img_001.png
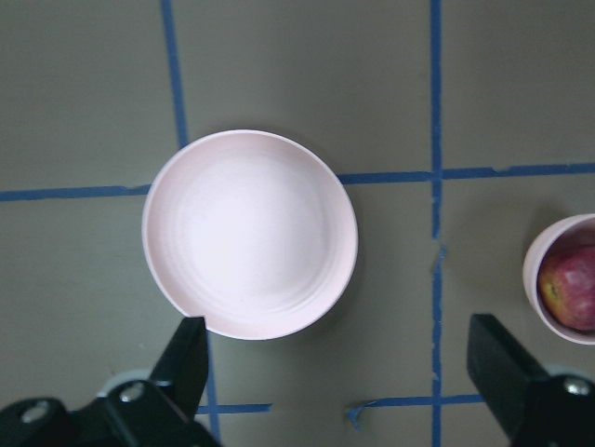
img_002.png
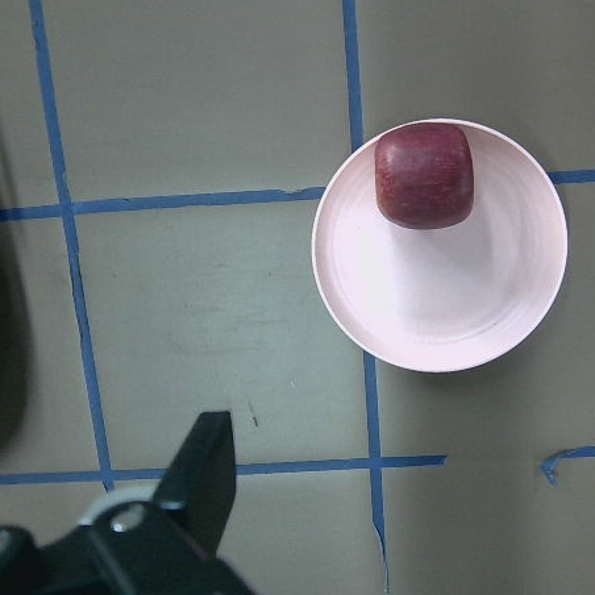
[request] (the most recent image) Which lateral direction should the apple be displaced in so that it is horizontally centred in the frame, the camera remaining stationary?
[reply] left
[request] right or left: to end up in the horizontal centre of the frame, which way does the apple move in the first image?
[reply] left
